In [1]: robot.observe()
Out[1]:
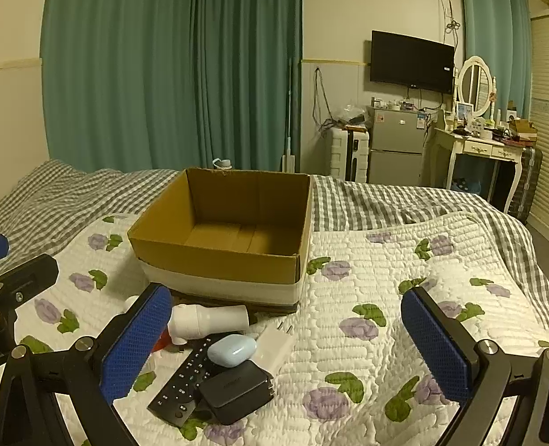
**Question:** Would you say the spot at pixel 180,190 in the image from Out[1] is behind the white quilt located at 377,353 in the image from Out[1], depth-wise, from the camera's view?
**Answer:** yes

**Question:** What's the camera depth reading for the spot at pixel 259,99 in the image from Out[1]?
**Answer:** about 216.8 cm

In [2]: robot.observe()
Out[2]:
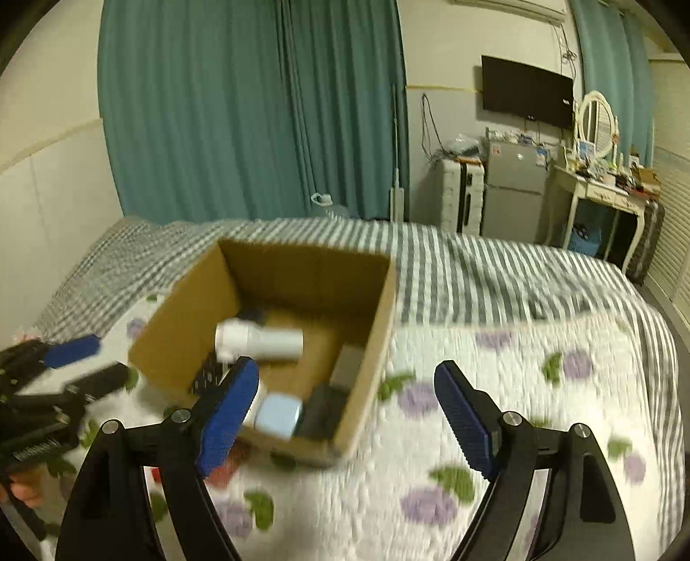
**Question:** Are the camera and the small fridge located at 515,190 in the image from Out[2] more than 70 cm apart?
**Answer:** yes

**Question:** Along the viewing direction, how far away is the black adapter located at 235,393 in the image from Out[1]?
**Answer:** about 22.8 cm

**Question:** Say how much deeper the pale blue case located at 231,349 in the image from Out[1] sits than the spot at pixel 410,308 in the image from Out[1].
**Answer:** about 17.2 cm

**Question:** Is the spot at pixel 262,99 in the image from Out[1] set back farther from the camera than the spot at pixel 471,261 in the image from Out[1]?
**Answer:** yes

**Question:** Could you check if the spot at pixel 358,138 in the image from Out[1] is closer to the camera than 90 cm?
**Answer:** no

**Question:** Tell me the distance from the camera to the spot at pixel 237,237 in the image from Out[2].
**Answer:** about 55.2 cm

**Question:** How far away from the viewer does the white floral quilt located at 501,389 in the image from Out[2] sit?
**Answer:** about 24.1 cm

